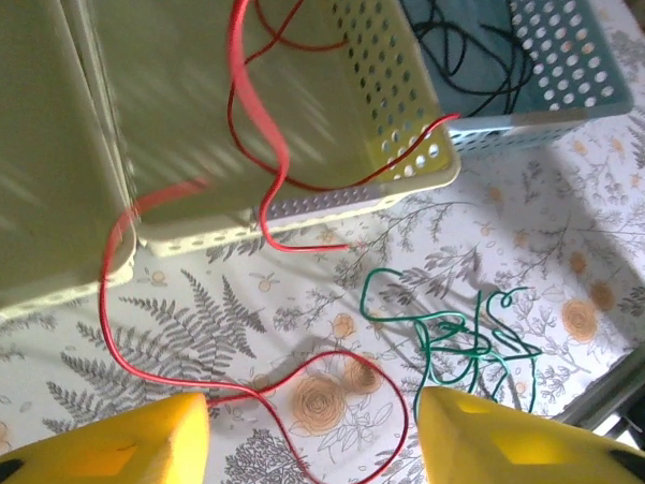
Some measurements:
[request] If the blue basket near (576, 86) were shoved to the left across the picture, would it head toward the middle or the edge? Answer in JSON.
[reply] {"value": "the middle"}
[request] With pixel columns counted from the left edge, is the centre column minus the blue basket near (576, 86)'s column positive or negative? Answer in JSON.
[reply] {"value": "negative"}
